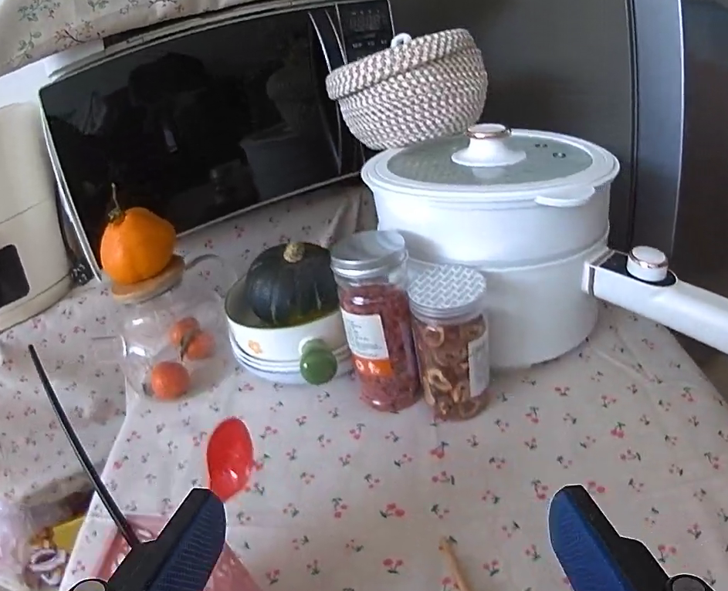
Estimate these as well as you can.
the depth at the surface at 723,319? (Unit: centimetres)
The surface at 723,319 sits about 28.1 cm away.

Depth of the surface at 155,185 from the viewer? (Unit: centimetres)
51.9 cm or so.

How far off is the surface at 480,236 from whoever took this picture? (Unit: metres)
Depth: 0.348 m.

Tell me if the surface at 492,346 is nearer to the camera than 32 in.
Yes

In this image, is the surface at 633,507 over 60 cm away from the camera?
No

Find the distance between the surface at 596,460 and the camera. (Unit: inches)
It's 12.5 in away.

